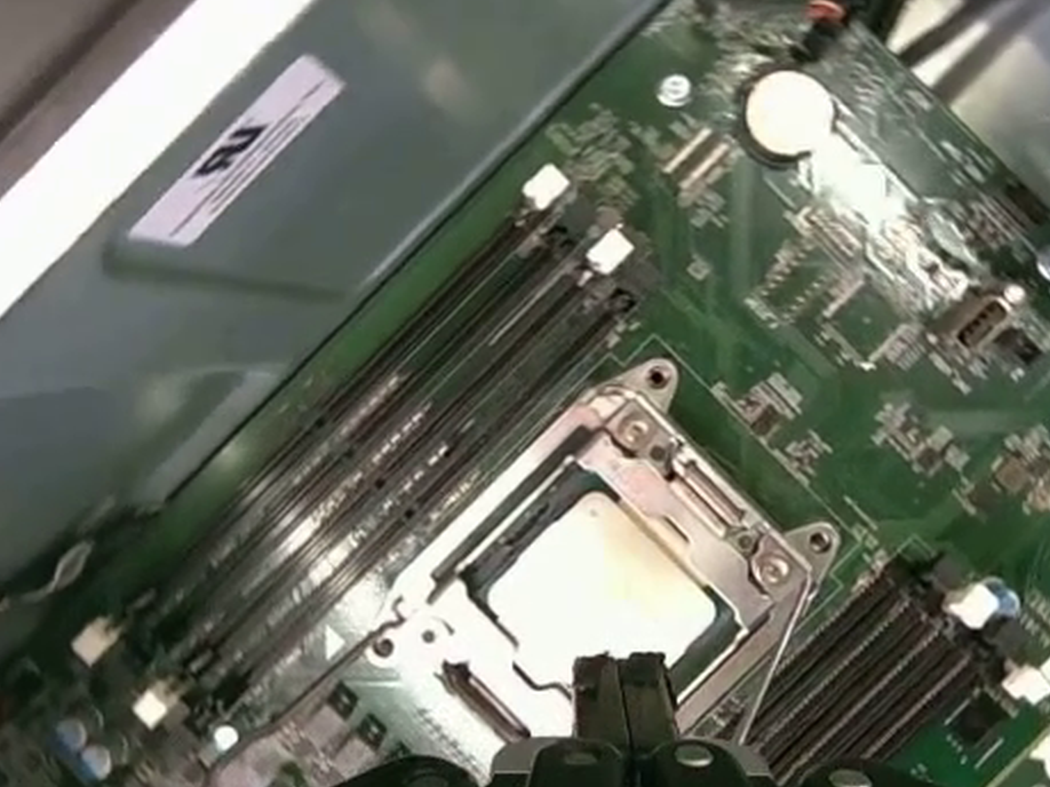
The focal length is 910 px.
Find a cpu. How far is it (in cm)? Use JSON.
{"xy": [602, 591], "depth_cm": 21.3}
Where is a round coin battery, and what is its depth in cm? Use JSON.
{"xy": [785, 113], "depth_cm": 21.5}
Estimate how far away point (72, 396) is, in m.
0.13
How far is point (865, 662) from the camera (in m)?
0.21
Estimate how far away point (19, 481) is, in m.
0.14
